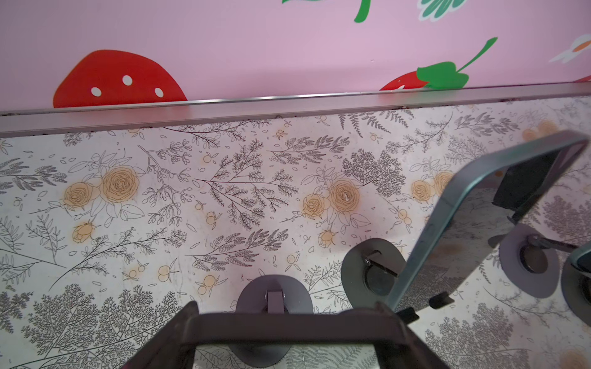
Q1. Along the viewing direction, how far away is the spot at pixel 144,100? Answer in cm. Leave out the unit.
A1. 27.0

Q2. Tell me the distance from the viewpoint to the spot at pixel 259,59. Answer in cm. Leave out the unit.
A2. 24.9

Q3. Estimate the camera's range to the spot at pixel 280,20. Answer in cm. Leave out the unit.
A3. 21.5

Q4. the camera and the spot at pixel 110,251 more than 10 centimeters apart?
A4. Yes.

